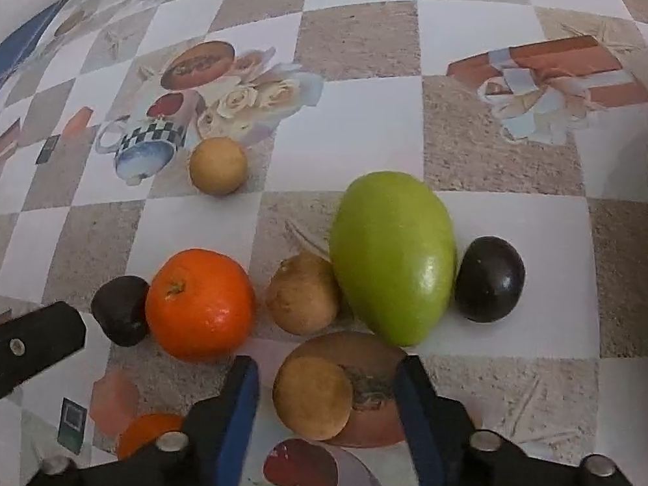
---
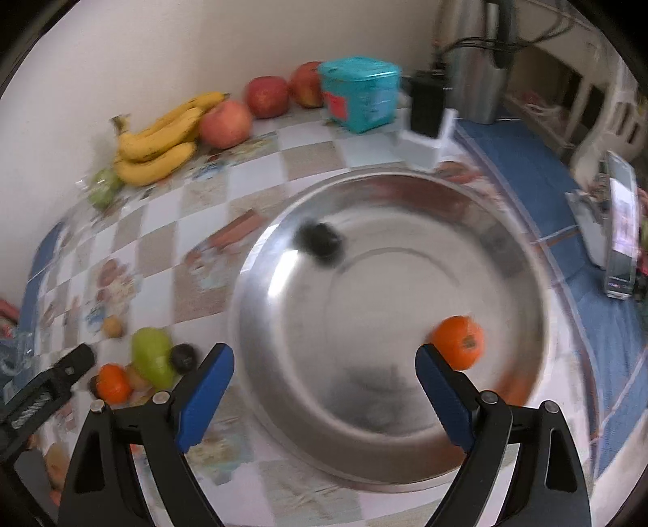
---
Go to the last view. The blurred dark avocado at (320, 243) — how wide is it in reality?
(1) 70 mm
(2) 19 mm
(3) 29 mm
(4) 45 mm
3
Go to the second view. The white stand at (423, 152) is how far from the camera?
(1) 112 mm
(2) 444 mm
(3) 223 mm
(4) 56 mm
3
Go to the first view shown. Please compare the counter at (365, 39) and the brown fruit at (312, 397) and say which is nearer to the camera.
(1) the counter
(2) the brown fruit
2
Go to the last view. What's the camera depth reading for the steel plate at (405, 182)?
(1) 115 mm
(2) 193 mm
2
